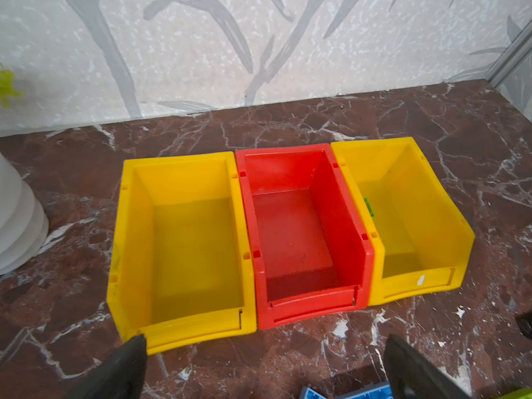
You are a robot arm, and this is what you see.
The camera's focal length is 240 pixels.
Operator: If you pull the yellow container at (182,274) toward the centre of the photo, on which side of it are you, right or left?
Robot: right
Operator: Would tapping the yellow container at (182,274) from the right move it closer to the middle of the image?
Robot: no
